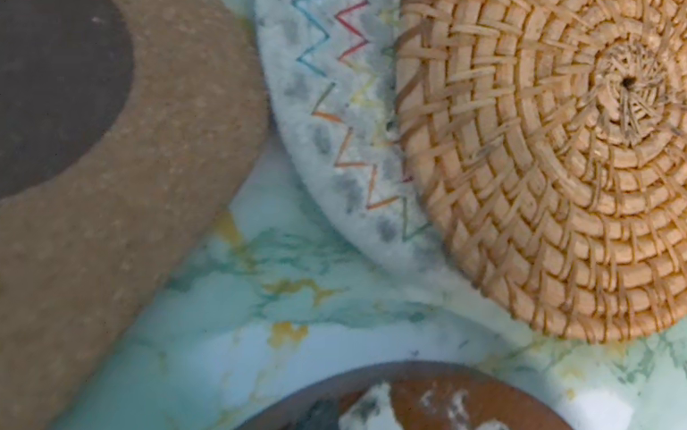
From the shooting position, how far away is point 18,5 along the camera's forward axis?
10.1cm

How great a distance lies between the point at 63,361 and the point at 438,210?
0.196 ft

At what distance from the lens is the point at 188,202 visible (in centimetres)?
10.9

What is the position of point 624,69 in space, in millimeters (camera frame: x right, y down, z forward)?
(66, -31, 128)

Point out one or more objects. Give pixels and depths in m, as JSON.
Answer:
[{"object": "white crochet coaster", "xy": [339, 8], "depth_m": 0.115}, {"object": "tan rattan coaster", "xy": [590, 138], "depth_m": 0.125}]

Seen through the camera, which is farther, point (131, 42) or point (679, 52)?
point (679, 52)

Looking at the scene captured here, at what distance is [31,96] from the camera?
103 mm

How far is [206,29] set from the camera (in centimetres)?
10.9

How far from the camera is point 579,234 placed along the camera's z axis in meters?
0.124

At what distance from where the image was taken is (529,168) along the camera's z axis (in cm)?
12.0

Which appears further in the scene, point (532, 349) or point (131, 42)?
point (532, 349)

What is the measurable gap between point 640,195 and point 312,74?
0.078 meters

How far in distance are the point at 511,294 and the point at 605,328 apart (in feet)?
0.083

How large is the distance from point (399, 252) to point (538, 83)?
0.043m

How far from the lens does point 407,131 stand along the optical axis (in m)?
0.115

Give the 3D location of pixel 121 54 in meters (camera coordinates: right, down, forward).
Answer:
(-0.033, -0.025, 0.105)

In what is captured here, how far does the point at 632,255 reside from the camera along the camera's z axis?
12.9cm

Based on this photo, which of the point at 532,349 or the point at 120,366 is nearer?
the point at 120,366
